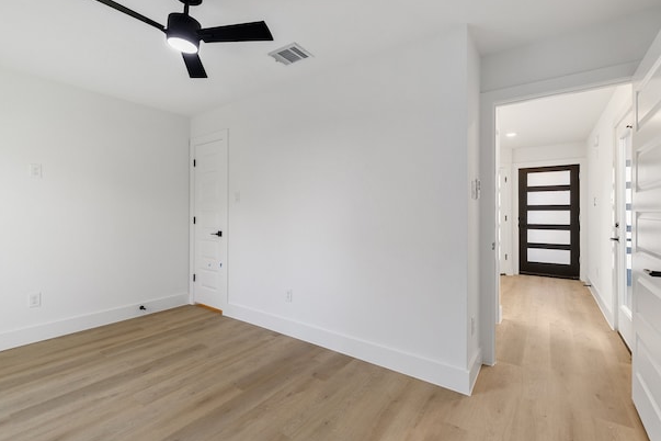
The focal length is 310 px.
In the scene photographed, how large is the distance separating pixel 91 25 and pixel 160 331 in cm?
278

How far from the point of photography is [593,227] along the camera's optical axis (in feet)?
16.7

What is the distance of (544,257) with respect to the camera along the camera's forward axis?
622 centimetres

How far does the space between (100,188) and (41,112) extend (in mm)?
867

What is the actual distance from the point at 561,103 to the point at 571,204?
2.94 meters

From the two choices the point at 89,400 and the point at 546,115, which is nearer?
the point at 89,400

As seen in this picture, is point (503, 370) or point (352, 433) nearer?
point (352, 433)

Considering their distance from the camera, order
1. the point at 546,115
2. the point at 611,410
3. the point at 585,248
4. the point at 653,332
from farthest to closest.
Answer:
the point at 585,248
the point at 546,115
the point at 611,410
the point at 653,332

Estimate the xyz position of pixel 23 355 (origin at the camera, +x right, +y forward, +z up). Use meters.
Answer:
(-2.71, 2.67, -1.19)

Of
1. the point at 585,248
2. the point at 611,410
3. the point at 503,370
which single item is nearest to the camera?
the point at 611,410

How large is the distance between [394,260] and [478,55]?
1808mm

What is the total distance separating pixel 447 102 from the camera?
224 centimetres

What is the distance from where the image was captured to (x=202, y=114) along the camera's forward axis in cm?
411

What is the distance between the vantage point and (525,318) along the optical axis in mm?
3664

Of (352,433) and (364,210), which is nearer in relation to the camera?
(352,433)

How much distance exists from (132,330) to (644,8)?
5.03 metres

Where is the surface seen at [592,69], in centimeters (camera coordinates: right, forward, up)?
(183, 216, 105)

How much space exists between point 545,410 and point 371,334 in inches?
48.7

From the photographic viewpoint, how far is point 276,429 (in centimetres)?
177

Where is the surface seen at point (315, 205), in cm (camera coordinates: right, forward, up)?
(-15, 297, 15)

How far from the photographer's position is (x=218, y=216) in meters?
3.91

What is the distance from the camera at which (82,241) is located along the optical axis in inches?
130

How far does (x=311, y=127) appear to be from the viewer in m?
2.99
